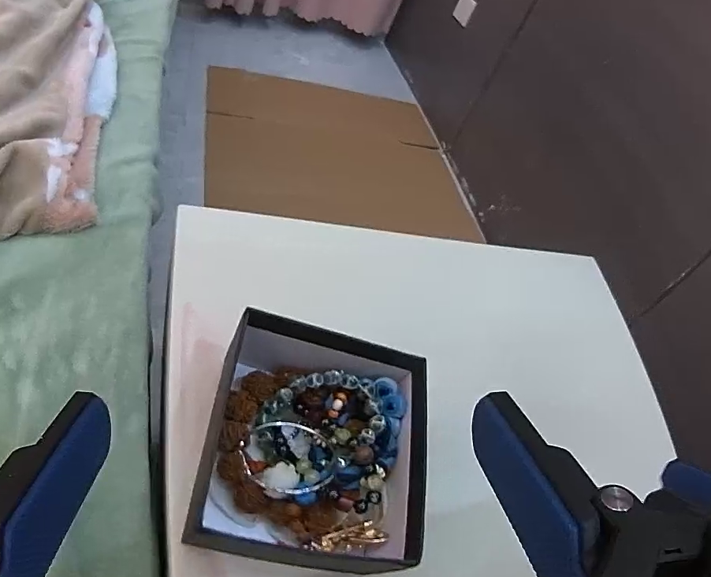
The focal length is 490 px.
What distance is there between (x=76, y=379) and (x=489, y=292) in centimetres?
32.8

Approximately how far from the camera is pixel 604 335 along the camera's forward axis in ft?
1.44

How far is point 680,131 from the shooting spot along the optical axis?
0.70m

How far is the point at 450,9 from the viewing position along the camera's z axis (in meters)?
1.33

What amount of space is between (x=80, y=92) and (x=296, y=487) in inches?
13.99

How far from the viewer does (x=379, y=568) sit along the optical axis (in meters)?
0.21

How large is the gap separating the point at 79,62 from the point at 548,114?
0.97 metres

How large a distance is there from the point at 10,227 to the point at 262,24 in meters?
1.55

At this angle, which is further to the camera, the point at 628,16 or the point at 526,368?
the point at 628,16

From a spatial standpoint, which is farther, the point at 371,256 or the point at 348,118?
the point at 348,118

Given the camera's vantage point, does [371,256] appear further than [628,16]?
No

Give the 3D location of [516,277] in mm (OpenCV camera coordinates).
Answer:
(152, -9, 439)

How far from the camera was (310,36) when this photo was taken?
1579 millimetres

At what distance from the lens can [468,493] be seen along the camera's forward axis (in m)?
0.29

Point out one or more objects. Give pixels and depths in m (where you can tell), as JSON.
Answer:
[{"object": "white table", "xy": [482, 312], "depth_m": 0.395}, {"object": "black jewelry box", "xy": [305, 545]}, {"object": "thin silver hoop", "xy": [295, 458]}]

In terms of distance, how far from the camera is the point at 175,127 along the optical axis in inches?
41.29

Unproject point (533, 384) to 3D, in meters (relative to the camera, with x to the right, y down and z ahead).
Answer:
(0.145, 0.078, 0.370)

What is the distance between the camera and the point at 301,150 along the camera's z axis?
1162 millimetres
